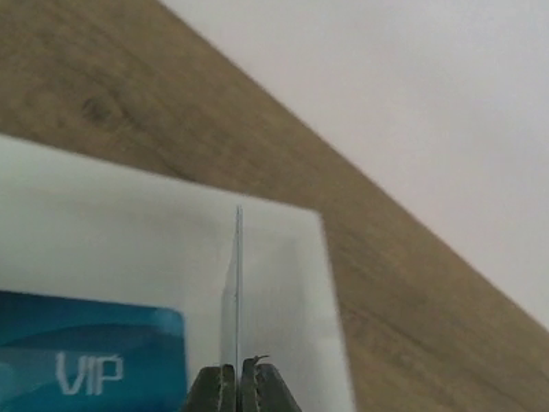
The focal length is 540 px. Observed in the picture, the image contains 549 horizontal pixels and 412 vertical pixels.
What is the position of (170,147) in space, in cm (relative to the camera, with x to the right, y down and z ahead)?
(-4.8, -2.7, 24.7)

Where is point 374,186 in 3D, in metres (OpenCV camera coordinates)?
(0.059, -0.012, 0.328)

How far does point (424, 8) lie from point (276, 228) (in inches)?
6.27

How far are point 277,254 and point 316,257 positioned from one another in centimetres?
1.1

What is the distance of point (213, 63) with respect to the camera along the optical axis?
0.293m

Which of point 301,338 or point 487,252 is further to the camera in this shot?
point 487,252

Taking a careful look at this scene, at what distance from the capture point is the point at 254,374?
0.086 metres

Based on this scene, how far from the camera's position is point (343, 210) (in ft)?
0.984

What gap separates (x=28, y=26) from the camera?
229 millimetres

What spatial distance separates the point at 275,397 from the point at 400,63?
0.773ft

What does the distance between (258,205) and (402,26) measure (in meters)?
0.158

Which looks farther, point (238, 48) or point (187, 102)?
point (238, 48)

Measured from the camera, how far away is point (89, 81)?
236 millimetres

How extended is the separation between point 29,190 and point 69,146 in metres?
0.102

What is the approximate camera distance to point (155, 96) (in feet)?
0.838

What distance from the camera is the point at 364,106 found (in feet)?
0.999

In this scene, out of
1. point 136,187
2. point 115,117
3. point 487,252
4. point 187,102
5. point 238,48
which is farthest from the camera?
point 487,252

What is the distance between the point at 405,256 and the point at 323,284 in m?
0.174

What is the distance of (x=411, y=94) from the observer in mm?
290

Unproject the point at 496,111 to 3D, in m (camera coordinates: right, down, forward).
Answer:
(0.112, -0.048, 0.281)

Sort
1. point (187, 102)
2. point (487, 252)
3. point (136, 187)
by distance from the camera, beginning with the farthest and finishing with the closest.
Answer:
point (487, 252)
point (187, 102)
point (136, 187)

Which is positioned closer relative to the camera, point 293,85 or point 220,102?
point 220,102

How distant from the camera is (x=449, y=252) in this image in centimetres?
34.4
